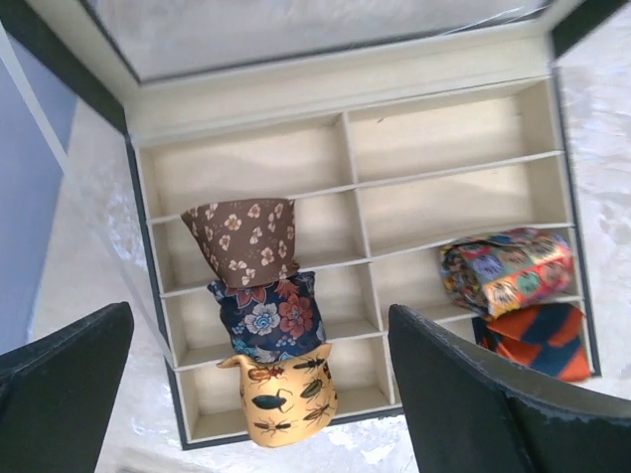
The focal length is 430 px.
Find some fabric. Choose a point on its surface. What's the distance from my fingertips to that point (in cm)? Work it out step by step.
Where the fingertips would meet: pixel (258, 311), depth ≈ 14.8 cm
Fabric: pixel (507, 268), depth ≈ 30.6 cm
Forward = object depth - fingertip depth = 30.6 - 14.8 = 15.8 cm
Right of the fingertips ≈ 17.1 cm
Down from the fingertips ≈ -0.4 cm
Distance = √(forward² + right² + down²) = √(15.8² + 17.1² + (-0.4)²) = 23.3 cm
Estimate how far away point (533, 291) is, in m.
0.304
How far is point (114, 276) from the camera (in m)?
0.377
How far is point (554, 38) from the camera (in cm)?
31.6
